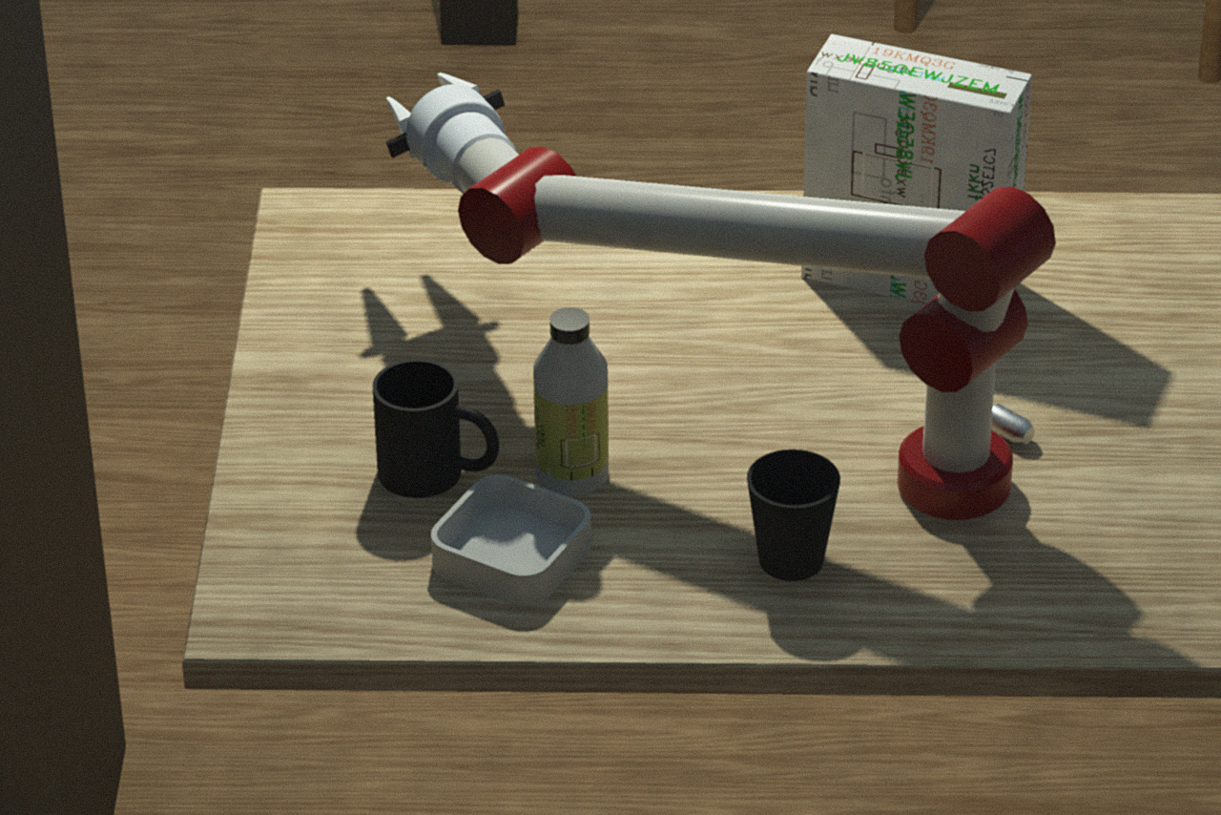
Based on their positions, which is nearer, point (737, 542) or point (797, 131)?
point (737, 542)

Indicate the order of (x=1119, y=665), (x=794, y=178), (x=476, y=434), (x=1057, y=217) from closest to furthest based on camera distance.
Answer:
(x=1119, y=665), (x=476, y=434), (x=1057, y=217), (x=794, y=178)

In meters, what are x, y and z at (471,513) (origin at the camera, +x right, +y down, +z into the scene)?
(-0.105, 0.081, 2.869)

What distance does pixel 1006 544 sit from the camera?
285.2 cm

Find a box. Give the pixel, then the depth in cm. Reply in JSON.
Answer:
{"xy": [909, 138], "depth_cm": 300.4}

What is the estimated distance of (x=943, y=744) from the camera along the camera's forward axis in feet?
11.97

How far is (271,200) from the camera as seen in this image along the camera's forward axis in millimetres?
3221

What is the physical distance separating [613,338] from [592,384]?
0.22 metres

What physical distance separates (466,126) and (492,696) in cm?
89.1

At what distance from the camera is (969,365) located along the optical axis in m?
2.78

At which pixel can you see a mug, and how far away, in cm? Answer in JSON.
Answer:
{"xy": [424, 429], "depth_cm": 286.1}

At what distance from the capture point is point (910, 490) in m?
2.88

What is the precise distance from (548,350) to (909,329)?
27.3 cm

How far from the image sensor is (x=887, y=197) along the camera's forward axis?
9.990ft

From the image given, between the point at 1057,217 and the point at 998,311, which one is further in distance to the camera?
the point at 1057,217

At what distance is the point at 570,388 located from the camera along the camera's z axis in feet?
9.31

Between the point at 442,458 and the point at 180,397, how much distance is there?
4.114 ft

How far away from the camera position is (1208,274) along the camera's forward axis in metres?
3.13

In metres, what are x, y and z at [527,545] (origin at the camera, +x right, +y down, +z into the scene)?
(-0.063, 0.104, 2.850)
